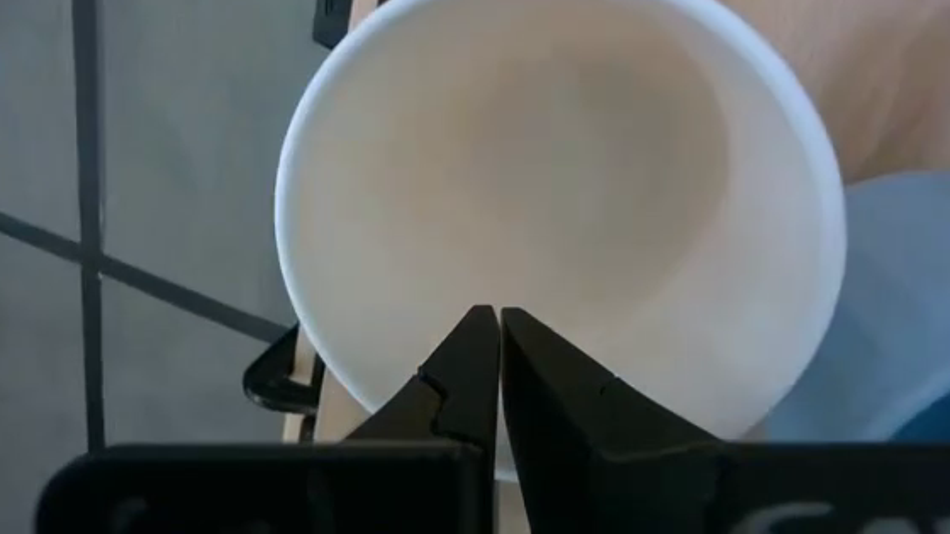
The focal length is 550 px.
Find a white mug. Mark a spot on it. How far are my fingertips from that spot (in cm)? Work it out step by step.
Where the fingertips would meet: at (498, 330), depth ≈ 11.0 cm
White mug: at (560, 178), depth ≈ 13.8 cm
Forward = object depth − fingertip depth = 13.8 − 11.0 = 2.8 cm
Right of the fingertips ≈ 1.8 cm
Down from the fingertips ≈ -3.3 cm
Distance = √(forward² + right² + down²) = √(2.8² + 1.8² + (-3.3)²) = 4.7 cm
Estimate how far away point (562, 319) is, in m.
0.14
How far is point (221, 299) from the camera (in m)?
1.51
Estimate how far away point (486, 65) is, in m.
0.11
